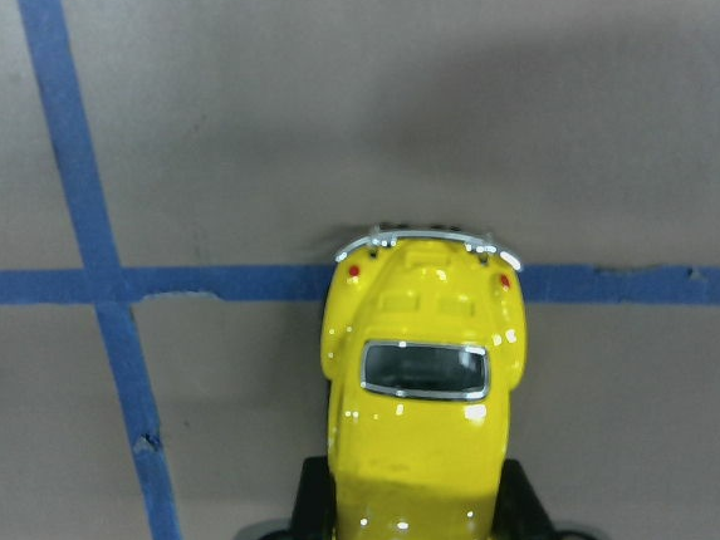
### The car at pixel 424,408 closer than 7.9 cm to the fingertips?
Yes

